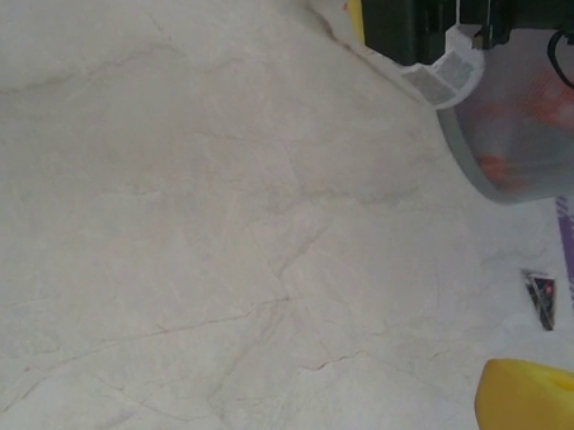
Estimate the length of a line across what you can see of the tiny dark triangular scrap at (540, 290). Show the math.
Real size ≈ 5.0 cm
Edge pixels: (540, 274), (540, 320)
Apparent size = 320 − 274 = 46 px
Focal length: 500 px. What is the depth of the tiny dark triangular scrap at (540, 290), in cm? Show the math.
Depth = focal length × real size ÷ apparent size = 500 × 5.0 ÷ 46 = 54.3 cm
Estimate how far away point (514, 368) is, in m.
0.084
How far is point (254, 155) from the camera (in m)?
0.350
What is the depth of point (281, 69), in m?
0.387
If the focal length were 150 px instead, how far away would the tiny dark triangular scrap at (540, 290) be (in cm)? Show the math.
Depth = focal length × real size ÷ apparent size = 150 × 5.0 ÷ 46 = 16.3 cm
